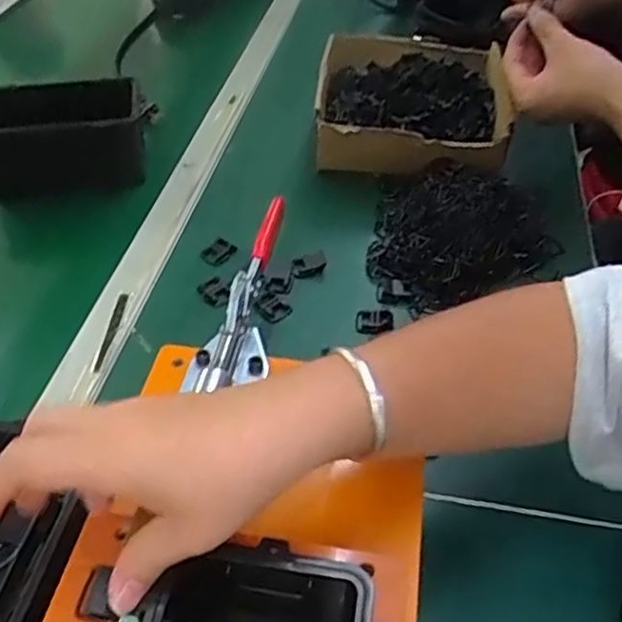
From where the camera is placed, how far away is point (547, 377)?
0.365 m

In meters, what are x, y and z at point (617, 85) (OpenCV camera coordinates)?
(0.271, -0.199, 0.599)

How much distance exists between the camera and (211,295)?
0.592 metres

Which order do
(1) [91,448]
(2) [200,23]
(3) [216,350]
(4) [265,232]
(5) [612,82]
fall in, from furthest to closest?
(2) [200,23], (5) [612,82], (4) [265,232], (3) [216,350], (1) [91,448]

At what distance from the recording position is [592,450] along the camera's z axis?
0.386 meters

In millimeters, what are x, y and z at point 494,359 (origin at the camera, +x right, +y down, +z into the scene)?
(98, 26, 364)

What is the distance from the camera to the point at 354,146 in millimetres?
699

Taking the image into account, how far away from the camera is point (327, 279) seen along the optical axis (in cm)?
62.2

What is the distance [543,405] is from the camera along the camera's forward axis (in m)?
0.373

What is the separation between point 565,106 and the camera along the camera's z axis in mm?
623

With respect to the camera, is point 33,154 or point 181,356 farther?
point 33,154

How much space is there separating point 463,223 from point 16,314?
1.353 metres

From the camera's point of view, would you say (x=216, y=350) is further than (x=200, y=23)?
No

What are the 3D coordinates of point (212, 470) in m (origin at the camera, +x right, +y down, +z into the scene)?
(-0.040, 0.065, 0.275)

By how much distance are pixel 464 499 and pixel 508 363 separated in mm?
142

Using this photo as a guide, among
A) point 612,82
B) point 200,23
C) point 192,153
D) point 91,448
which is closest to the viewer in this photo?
point 91,448

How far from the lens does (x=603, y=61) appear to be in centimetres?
59.1

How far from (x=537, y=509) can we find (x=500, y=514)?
0.025 metres

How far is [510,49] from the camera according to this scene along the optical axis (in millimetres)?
676

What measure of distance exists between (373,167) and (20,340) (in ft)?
4.129

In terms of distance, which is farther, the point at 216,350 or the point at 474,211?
the point at 474,211

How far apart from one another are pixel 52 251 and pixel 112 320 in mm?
278

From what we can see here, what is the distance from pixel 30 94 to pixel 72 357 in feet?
1.025
